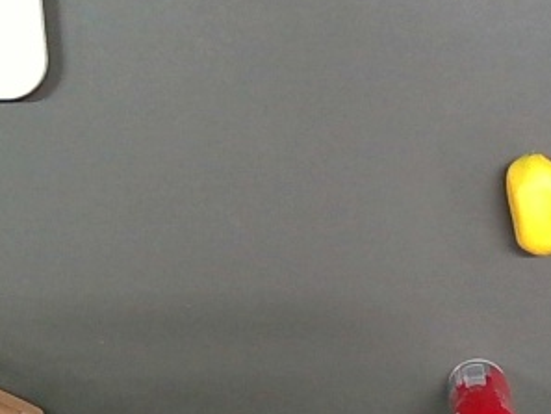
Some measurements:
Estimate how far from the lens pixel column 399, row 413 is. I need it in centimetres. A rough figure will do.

It's roughly 63 cm from the lens.

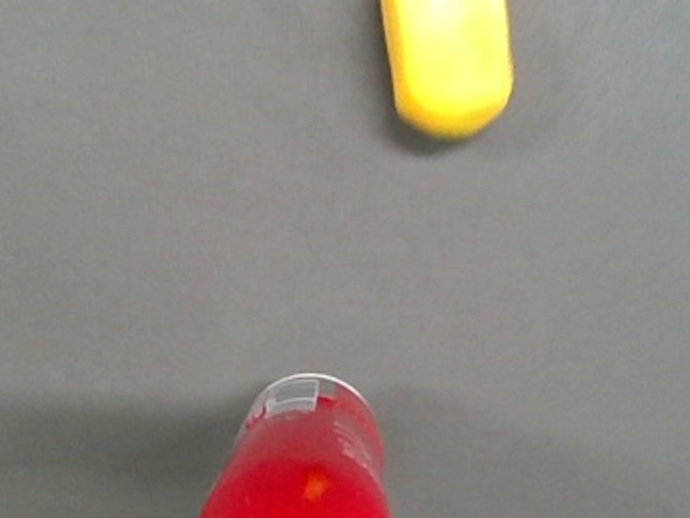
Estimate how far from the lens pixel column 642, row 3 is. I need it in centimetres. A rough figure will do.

It's roughly 33 cm from the lens.

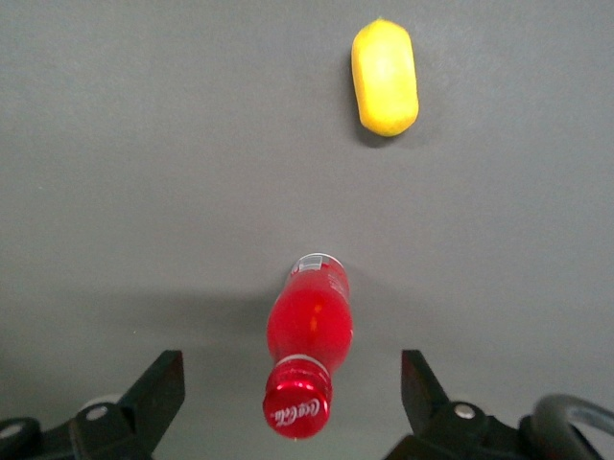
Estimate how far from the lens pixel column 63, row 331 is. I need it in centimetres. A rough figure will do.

It's roughly 35 cm from the lens.

